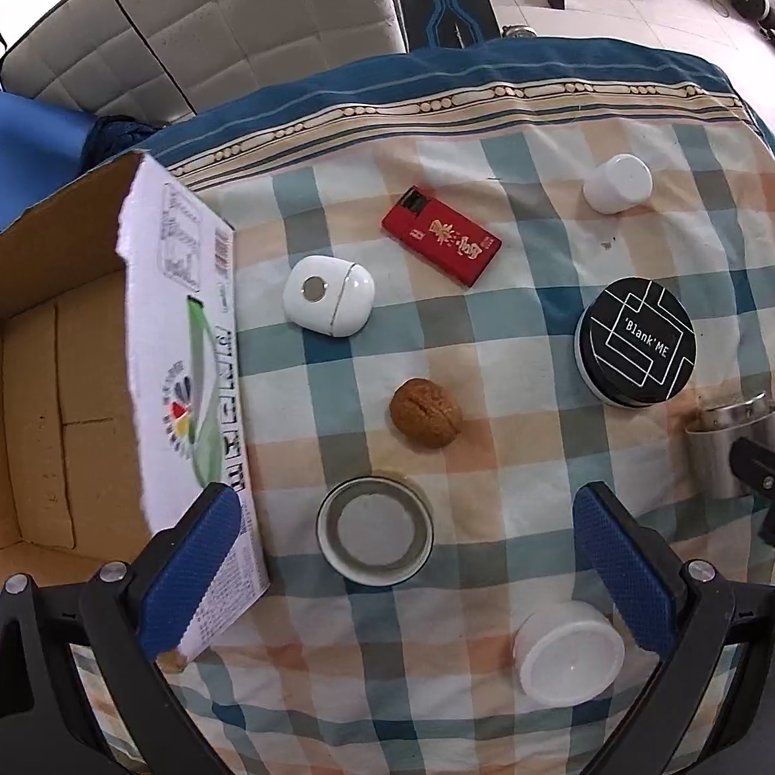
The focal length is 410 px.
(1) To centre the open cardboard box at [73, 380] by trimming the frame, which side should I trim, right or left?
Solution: right
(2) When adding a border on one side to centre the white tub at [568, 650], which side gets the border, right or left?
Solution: right
